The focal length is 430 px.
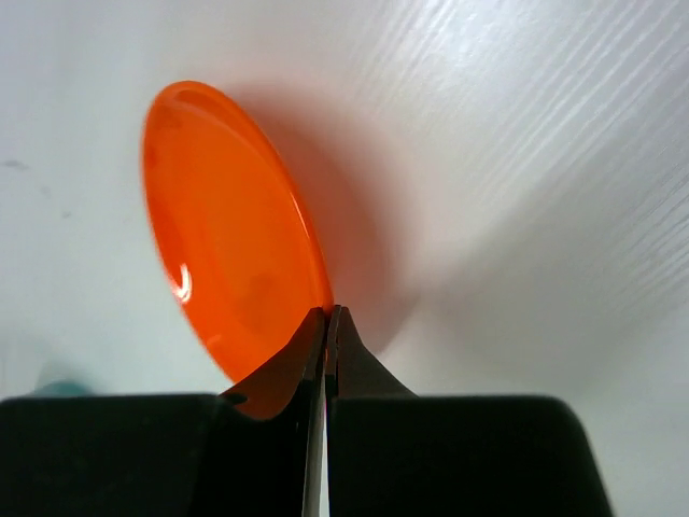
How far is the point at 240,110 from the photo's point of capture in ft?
0.55

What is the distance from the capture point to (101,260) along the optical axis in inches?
11.61

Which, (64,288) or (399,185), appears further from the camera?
(64,288)

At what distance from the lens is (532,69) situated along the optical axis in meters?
0.14

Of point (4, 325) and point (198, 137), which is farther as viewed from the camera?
point (4, 325)

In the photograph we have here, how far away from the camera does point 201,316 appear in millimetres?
244

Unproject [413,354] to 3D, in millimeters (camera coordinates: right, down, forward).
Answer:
(33, 46, 212)

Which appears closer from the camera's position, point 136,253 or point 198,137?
point 198,137

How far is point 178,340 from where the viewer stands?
0.29 meters

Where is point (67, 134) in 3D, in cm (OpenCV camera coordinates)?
(-17.0, -7.8, 25.6)

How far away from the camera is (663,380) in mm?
164

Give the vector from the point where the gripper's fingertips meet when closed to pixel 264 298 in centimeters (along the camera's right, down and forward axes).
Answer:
(-3.6, 0.0, 6.6)

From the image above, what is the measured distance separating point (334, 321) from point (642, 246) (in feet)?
0.37

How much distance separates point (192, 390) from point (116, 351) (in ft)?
0.26

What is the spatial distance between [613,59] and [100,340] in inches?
14.73

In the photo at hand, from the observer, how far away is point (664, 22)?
0.12 metres

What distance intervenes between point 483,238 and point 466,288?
2.4 centimetres

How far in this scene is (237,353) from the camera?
234 millimetres

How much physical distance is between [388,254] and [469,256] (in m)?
0.04

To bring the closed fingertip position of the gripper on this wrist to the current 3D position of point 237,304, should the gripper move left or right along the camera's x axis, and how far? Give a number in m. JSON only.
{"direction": "left", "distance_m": 0.054}

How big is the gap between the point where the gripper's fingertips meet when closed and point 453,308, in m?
0.07

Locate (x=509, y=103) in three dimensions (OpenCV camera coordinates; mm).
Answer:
(57, -55, 148)

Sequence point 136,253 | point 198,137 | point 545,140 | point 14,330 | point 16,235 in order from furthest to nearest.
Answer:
1. point 14,330
2. point 16,235
3. point 136,253
4. point 198,137
5. point 545,140

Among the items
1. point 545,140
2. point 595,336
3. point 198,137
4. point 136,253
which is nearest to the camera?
point 545,140

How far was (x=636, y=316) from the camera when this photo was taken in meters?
0.16

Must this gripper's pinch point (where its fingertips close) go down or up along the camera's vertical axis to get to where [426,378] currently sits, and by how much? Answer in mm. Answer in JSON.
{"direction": "down", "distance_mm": 40}

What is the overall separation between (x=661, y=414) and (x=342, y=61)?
0.627 feet
